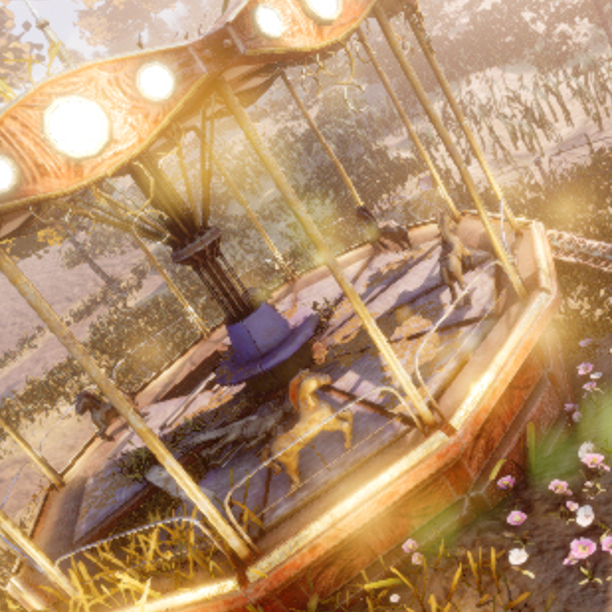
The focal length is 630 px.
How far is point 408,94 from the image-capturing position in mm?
25887

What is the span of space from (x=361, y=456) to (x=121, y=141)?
347 cm

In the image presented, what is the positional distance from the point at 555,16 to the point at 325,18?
79.7 feet

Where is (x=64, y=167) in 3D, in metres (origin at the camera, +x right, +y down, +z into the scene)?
(-1.51, -0.89, 4.27)

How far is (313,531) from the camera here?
17.2ft

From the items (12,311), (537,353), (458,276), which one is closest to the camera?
(537,353)

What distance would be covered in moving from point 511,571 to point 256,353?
431 cm

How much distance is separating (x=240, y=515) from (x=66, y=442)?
8675 millimetres

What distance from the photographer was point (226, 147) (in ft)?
115

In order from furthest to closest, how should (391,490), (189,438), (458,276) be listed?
(189,438)
(458,276)
(391,490)

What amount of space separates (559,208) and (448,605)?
853 cm

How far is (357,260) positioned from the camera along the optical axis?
37.9 ft

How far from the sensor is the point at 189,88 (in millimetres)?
4288

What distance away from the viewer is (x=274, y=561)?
5223 mm

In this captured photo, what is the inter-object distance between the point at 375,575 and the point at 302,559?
109 centimetres

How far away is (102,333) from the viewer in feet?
61.1

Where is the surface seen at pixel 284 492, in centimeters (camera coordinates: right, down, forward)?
(-17, 179, 623)

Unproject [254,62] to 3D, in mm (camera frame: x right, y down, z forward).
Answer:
(-340, -1731, 4542)

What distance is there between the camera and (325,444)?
6.60 m

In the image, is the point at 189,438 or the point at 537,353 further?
the point at 189,438

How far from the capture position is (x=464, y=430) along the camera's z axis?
528 cm

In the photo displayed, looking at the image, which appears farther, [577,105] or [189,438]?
[577,105]

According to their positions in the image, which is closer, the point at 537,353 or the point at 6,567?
the point at 537,353
